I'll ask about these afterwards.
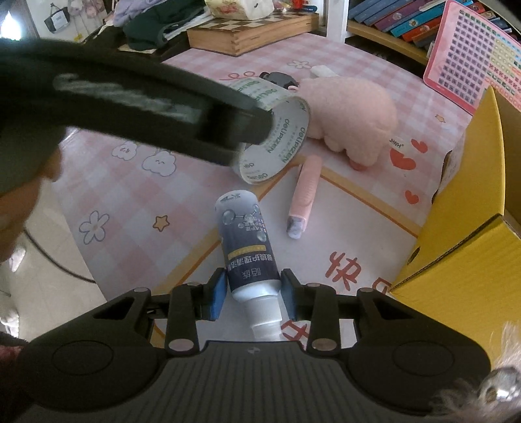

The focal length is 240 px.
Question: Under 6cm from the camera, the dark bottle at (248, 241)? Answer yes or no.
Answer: no

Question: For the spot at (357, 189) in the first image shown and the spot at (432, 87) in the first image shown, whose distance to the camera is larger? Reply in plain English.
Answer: Given the spot at (357, 189) in the first image shown and the spot at (432, 87) in the first image shown, the farther one from the lens is the spot at (432, 87) in the first image shown.

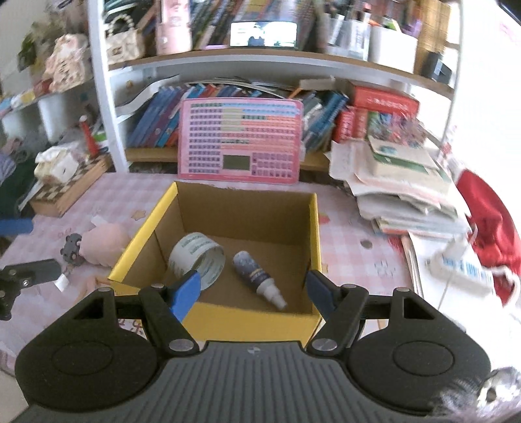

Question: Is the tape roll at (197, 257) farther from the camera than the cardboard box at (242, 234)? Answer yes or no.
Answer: no

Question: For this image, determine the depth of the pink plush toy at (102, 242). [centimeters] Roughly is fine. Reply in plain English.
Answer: The depth at the pink plush toy at (102, 242) is 36cm.

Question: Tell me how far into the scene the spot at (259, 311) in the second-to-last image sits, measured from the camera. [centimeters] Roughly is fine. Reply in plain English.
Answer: The distance between the lens and the spot at (259, 311) in the second-to-last image is 12cm.

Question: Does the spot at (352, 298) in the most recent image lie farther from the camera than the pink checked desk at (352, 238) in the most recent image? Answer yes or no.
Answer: no

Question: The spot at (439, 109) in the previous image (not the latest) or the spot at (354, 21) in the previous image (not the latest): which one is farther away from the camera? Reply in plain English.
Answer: Of the spot at (439, 109) in the previous image (not the latest) and the spot at (354, 21) in the previous image (not the latest), the camera is farther from the spot at (354, 21) in the previous image (not the latest).

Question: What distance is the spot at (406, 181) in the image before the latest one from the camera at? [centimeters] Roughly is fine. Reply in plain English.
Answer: The estimated depth of the spot at (406, 181) in the image before the latest one from the camera is 21cm.

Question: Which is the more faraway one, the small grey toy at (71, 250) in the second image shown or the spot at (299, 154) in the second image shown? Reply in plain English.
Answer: Of the small grey toy at (71, 250) in the second image shown and the spot at (299, 154) in the second image shown, the more distant from the viewpoint is the spot at (299, 154) in the second image shown.

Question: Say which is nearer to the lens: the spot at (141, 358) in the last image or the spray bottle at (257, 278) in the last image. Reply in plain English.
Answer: Looking at the spot at (141, 358) in the last image and the spray bottle at (257, 278) in the last image, what sits nearer the lens is the spot at (141, 358) in the last image.

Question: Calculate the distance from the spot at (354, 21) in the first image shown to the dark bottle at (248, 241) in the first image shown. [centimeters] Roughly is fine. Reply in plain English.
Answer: Taking depth into account, the spot at (354, 21) in the first image shown and the dark bottle at (248, 241) in the first image shown are 60cm apart.

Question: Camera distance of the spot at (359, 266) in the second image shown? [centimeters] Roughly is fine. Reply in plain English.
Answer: The estimated depth of the spot at (359, 266) in the second image shown from the camera is 41cm.

